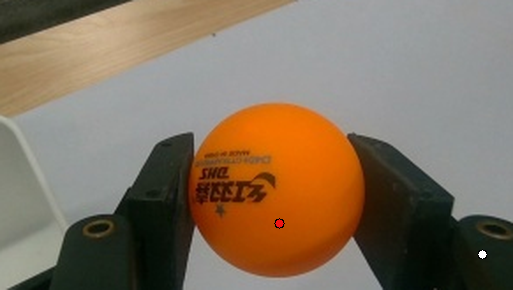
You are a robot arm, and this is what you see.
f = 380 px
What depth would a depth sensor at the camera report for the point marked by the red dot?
The camera is 8.1 cm from the point marked by the red dot.
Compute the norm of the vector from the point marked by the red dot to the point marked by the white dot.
Looks like 3.6 cm.
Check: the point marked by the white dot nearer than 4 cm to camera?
Nope.
